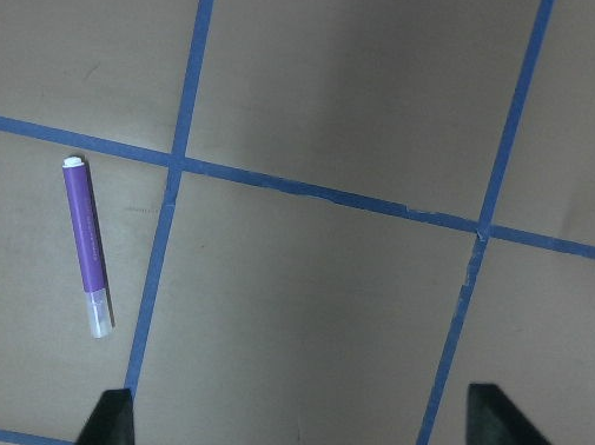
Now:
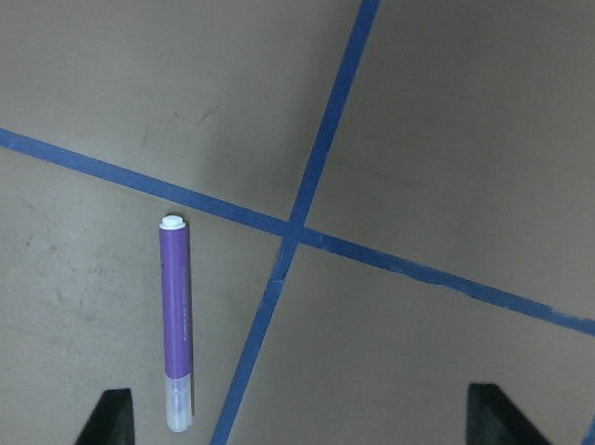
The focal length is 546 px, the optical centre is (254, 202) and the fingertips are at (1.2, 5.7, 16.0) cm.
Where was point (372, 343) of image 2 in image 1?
[258, 250]
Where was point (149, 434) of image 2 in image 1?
[78, 343]
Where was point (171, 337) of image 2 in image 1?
[83, 259]
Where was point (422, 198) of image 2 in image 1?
[281, 123]
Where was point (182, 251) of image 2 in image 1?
[83, 186]
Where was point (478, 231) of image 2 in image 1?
[333, 147]
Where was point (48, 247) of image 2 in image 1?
out of view
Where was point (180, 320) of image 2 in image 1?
[89, 244]
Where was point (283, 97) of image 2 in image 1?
[152, 50]
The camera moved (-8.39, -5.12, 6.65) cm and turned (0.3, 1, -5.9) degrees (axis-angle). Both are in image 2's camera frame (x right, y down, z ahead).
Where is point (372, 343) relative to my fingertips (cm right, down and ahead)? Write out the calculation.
Match in image 1: (258, 250)
Lens distortion: small
With the camera's turn undone = (258, 250) rotated by (-0.3, -1, 5.9) degrees = (243, 253)
Parallax in x = 243 - 372 = -129 px
Pixels from centre = 243 - 254 = -11 px
Depth = (focal length × move right - pixels from centre × move ahead) / parallax = (546 × (-8.39) - (-11) × 6.65) / (-129) = (-4580.94 - (-73.15)) / (-129) = -4507.79 / (-129) = 34.9 cm
Right of the camera = (x - centre x) × depth / focal length = (372 - 254) × 34.9 / 546 = 7.5 cm
Down from the camera = (y - centre y) × depth / focal length = (343 - 202) × 34.9 / 546 = 9.0 cm
From the fingertips = (right, down, depth) - fingertips = (7.5, 9.0, 34.9) - (1.2, 5.7, 16.0) = (6.3, 3.3, 18.9) cm
Between the fingers? no
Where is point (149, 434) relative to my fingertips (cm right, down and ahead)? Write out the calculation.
Match in image 1: (78, 343)
Lens distortion: small
With the camera's turn undone = (78, 343) rotated by (-0.3, -1, 5.9) degrees = (53, 327)
Parallax in y = 327 - 434 = -107 px
Pixels from centre = 327 - 202 = 125 px
Depth = (focal length × move down - pixels from centre × move ahead) / parallax = (546 × (-5.12) - 125 × 6.65) / (-107) = (-2795.52 - 831.25) / (-107) = -3626.77 / (-107) = 33.9 cm
Right of the camera = (x - centre x) × depth / focal length = (149 - 254) × 33.9 / 546 = -6.5 cm
Down from the camera = (y - centre y) × depth / focal length = (434 - 202) × 33.9 / 546 = 14.4 cm
From the fingertips = (right, down, depth) - fingertips = (-6.5, 14.4, 33.9) - (1.2, 5.7, 16.0) = (-7.7, 8.7, 17.9) cm
Between the fingers? no
